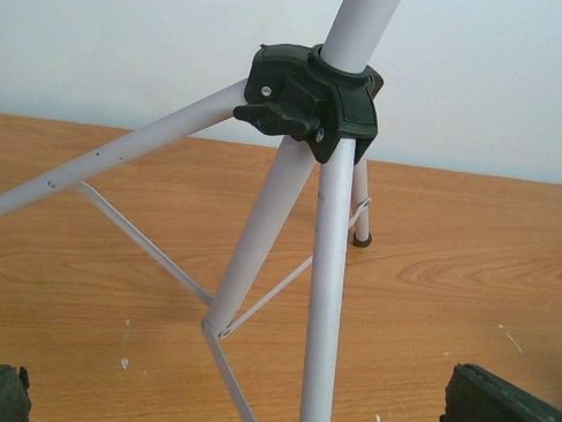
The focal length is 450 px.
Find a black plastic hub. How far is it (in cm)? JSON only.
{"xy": [298, 97], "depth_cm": 17.5}
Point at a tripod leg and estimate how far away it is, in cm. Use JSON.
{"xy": [335, 181], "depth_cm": 17.6}
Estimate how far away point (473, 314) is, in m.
0.471
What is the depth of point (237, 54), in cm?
48.1
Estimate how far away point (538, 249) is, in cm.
58.4
